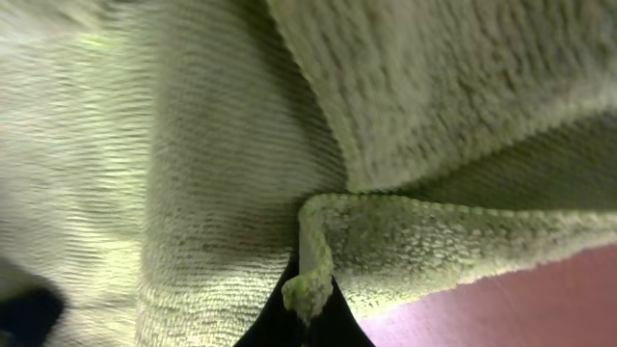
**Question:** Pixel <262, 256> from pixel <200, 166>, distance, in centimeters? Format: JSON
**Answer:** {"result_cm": 3.5}

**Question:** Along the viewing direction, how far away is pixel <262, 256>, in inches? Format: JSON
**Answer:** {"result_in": 3.9}

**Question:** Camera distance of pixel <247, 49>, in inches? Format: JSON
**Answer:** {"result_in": 2.9}

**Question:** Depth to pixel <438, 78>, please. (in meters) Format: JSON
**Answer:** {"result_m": 0.074}

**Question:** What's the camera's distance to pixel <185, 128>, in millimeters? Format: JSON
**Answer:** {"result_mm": 82}

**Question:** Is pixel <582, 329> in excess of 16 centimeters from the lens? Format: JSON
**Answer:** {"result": false}

